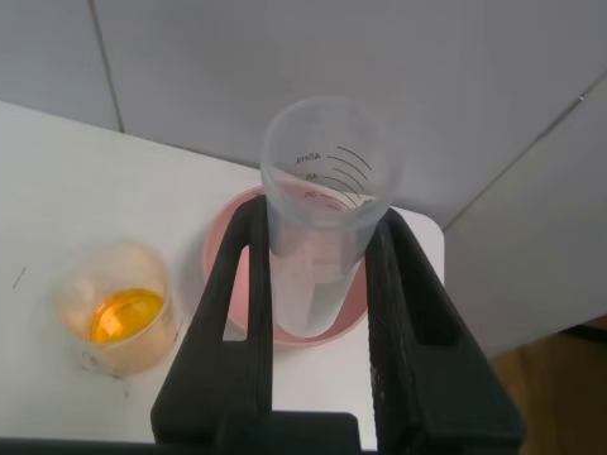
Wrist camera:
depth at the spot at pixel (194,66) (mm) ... 364
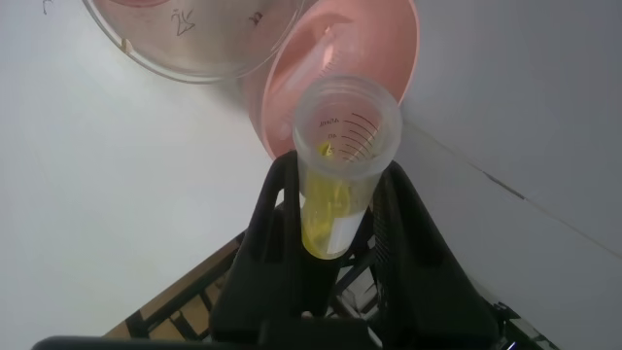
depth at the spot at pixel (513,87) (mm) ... 280
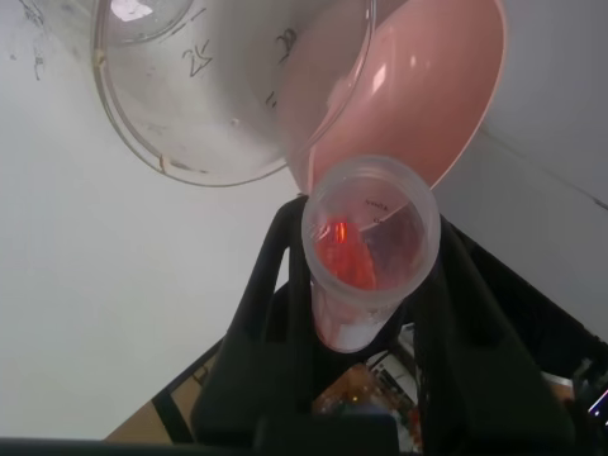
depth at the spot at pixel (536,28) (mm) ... 288
